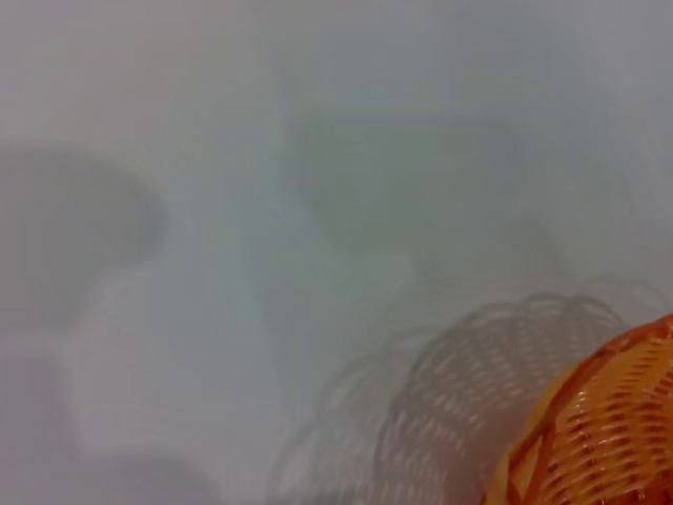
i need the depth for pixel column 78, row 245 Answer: 17.6 centimeters
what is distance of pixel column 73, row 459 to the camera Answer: 16.3 centimeters
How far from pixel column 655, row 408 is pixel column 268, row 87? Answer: 18.3 centimeters
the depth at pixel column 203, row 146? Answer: 20.3 centimeters
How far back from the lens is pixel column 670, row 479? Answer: 23.7 centimeters
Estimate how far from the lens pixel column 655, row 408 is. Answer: 24.0 centimeters
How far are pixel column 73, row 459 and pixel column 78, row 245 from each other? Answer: 5.6 centimeters
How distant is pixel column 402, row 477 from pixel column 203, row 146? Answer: 12.4 centimeters
